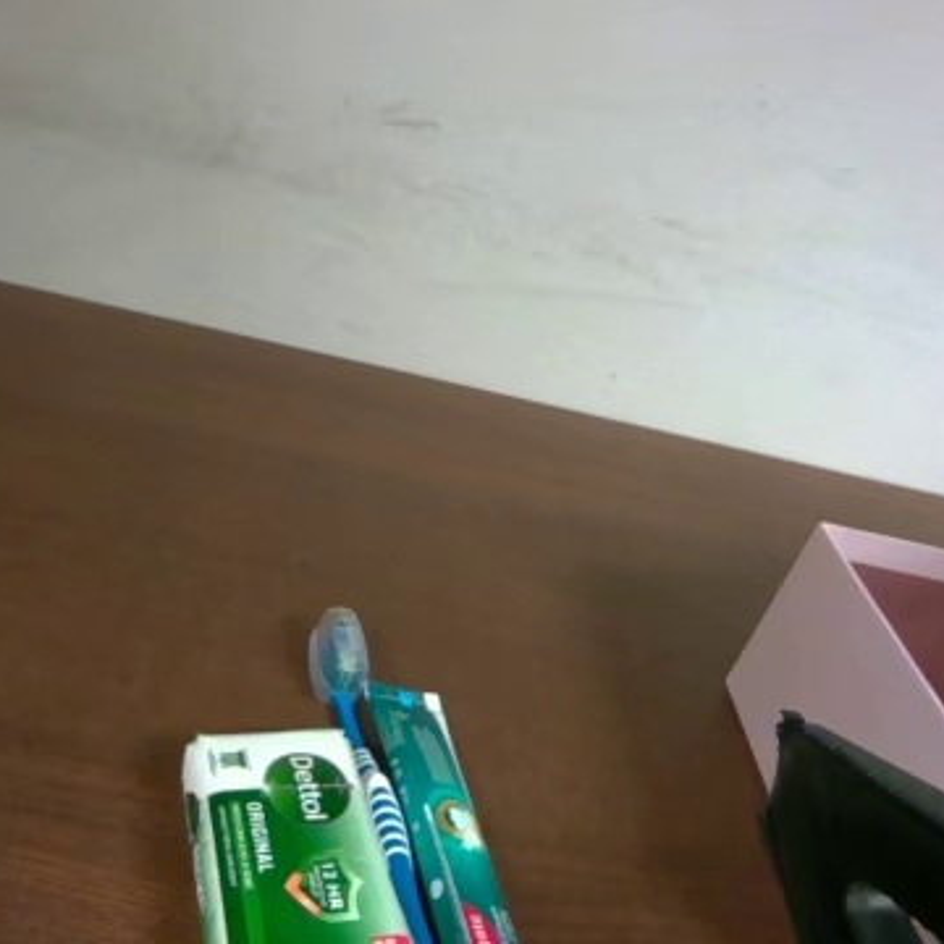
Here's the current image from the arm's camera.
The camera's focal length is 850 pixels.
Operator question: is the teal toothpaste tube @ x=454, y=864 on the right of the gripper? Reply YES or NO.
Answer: YES
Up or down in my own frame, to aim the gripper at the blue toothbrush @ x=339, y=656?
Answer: down
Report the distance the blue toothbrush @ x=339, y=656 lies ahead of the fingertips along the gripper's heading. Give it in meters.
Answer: 0.195 m
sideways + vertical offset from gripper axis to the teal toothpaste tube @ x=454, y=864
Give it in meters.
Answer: right: 0.028 m, down: 0.152 m
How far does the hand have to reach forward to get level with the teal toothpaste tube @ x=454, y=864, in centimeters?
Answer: 11.3 cm
